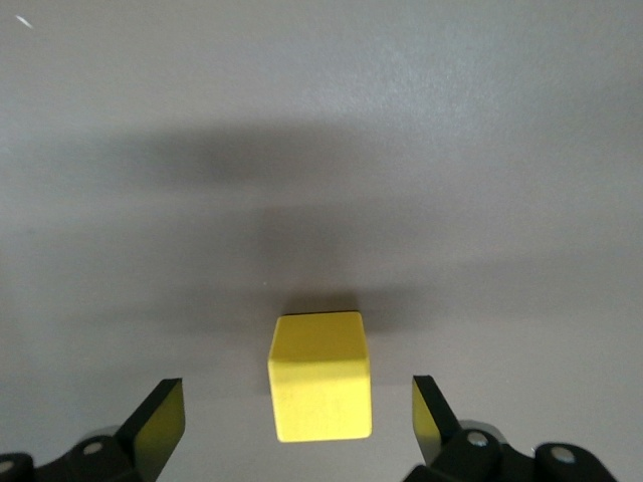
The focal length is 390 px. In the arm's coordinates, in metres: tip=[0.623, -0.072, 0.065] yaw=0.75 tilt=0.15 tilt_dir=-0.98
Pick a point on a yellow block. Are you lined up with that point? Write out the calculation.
Yellow block: pixel (317, 360)
Spot straight below the gripper: (303, 343)
Offset right in the image: about 0.008 m
Offset up in the image: about -0.003 m
Image right, in the arm's axes = (cos(yaw), sin(yaw)) = (cos(0.75), sin(0.75)) = (0.732, 0.682)
Image up, in the arm's axes = (-sin(yaw), cos(yaw)) = (-0.682, 0.732)
Move = offset right * image right + offset up * image up = 0.008 * (0.732, 0.682) + (-0.003) * (-0.682, 0.732) = (0.008, 0.003) m
Goal = tip + move = (0.623, -0.072) + (0.008, 0.003) = (0.631, -0.069) m
Distance to move = sqrt(0.008^2 + 0.003^2) = 0.009 m
Lined up (within 0.02 m)? 0.009 < 0.02, so yes
